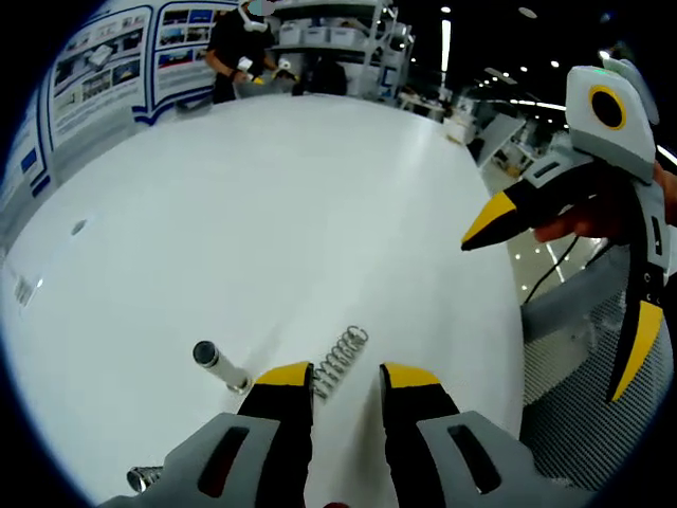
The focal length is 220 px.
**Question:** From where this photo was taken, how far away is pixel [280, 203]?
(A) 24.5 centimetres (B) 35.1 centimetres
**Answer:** (A) 24.5 centimetres

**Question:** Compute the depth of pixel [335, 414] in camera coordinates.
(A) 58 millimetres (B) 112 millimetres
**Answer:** (B) 112 millimetres

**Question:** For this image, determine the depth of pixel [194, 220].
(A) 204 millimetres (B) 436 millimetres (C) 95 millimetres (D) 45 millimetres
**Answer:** (A) 204 millimetres

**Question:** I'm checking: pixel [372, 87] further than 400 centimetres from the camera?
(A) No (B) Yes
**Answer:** (A) No

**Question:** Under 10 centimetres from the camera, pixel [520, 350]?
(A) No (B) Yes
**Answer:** (A) No

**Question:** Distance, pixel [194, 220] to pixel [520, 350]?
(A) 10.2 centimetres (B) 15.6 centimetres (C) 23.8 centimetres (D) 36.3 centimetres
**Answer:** (D) 36.3 centimetres

